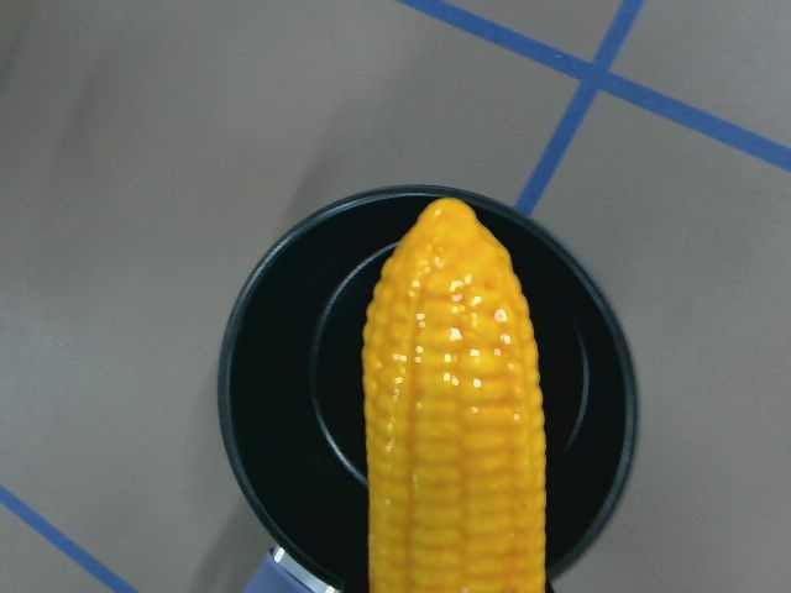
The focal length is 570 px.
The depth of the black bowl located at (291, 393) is 0.314 meters.
